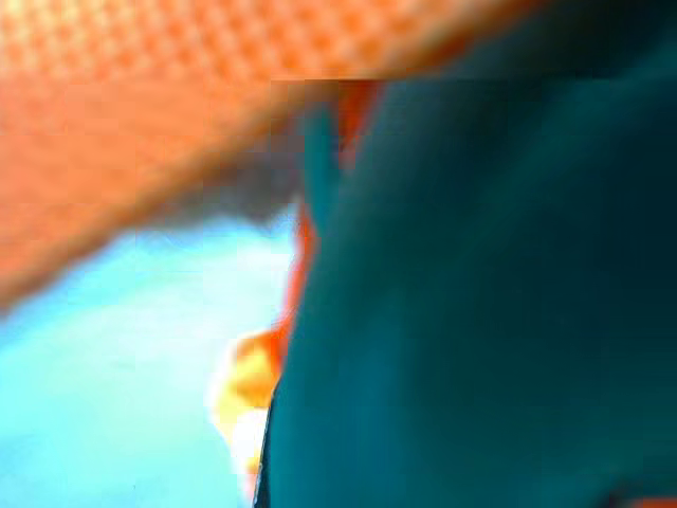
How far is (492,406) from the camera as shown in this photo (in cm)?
6.8

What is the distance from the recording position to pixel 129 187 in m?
0.07

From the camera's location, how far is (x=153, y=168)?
2.90 inches

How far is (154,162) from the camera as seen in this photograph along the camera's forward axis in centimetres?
7.4

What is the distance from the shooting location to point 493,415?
0.07 meters

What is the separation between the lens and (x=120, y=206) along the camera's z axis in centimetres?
7.3

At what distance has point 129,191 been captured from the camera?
7.3 centimetres

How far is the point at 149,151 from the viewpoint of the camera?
7.4 cm
